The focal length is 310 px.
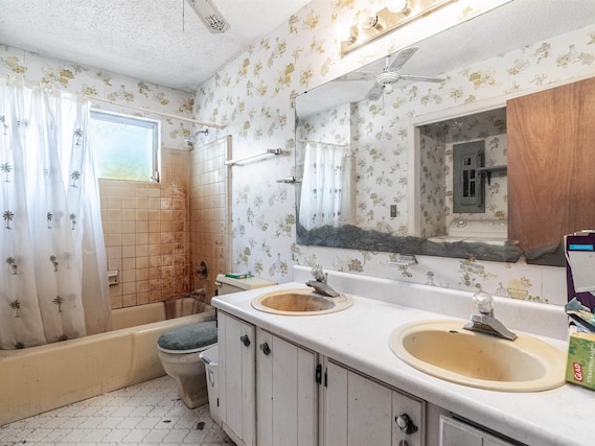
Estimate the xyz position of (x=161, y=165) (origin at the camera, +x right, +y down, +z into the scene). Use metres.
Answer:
(-1.27, -0.54, 2.88)

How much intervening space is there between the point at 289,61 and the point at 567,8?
1342 millimetres

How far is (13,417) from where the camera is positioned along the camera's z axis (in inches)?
66.5

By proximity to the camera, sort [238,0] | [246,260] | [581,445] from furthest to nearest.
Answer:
[246,260] → [238,0] → [581,445]

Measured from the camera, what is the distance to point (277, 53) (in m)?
1.96

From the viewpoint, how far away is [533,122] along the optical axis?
978 millimetres

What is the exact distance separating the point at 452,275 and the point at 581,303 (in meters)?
0.39

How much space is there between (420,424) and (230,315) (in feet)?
2.88

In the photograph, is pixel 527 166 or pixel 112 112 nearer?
pixel 527 166

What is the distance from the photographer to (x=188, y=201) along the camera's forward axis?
9.99 ft

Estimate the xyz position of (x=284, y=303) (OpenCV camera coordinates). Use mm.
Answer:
(-61, 401, 1520)

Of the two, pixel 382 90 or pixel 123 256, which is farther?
pixel 123 256

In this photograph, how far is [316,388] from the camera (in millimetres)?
973

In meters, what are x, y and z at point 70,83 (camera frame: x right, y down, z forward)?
(-1.79, -1.11, 2.45)

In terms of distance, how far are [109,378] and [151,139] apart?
202 centimetres

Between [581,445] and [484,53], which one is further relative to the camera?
[484,53]

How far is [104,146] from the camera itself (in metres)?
2.66

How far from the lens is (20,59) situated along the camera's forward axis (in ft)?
7.43

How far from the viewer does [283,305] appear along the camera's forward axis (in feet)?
4.97

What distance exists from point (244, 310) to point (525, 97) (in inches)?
50.1

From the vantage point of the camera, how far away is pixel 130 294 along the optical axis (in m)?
2.68

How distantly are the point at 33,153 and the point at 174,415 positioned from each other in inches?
69.8

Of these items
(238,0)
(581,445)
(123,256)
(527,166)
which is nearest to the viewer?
(581,445)
